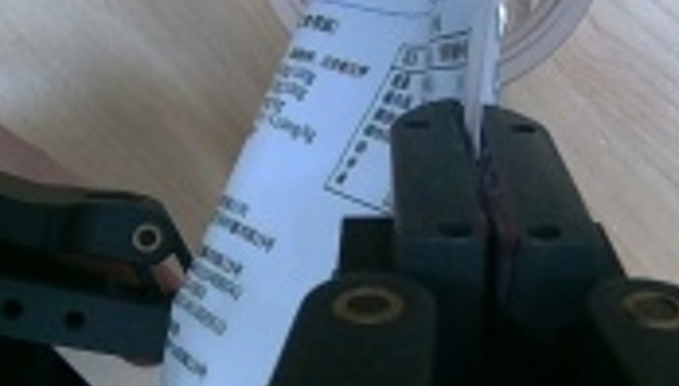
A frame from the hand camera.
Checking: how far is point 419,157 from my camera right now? 3.8 inches.
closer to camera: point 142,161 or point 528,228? Point 528,228.
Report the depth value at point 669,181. 10.7 inches.
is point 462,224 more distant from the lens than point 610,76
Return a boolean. False
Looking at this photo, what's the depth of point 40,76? 11.1 inches.
